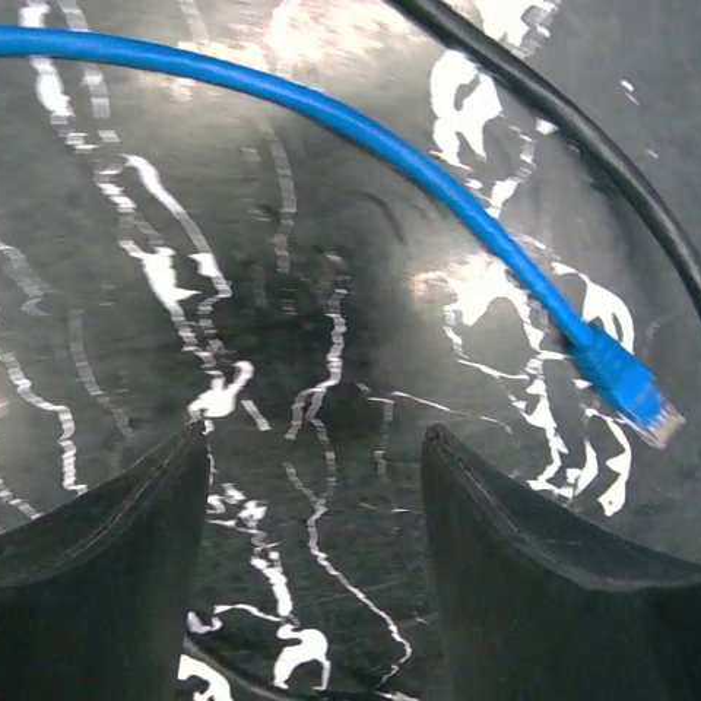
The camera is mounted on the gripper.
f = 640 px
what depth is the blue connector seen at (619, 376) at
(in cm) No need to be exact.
Somewhere near 18 cm.
